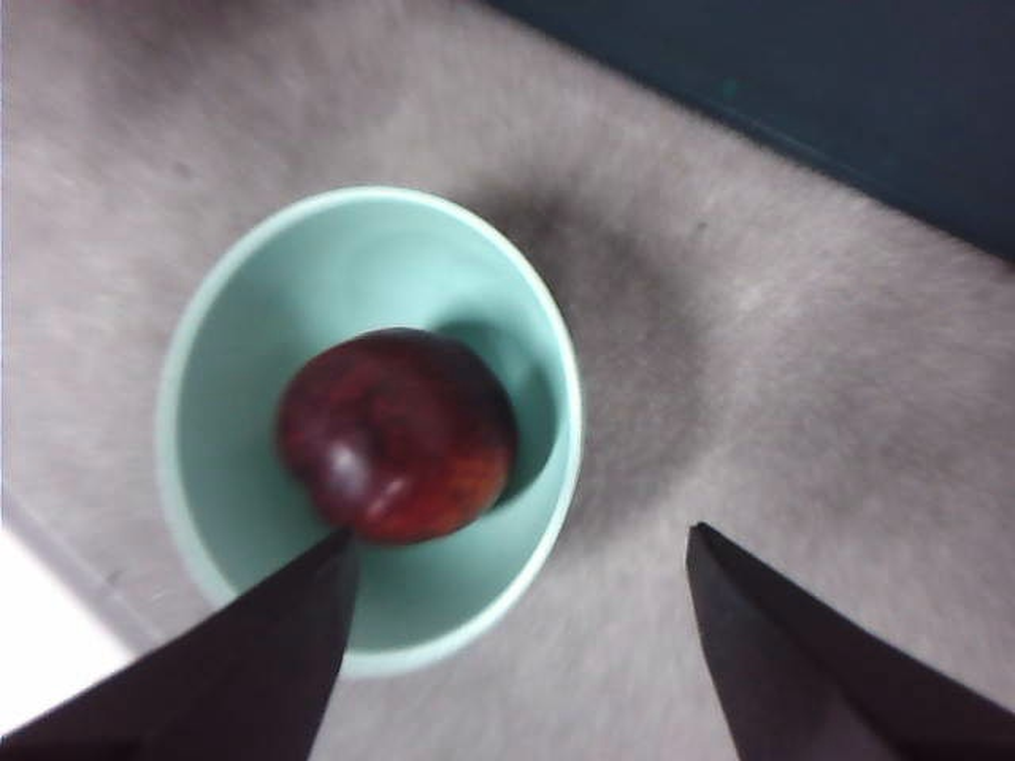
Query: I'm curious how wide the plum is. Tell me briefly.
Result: It's about 0.058 m across.
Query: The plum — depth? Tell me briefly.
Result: Close to 0.177 m.
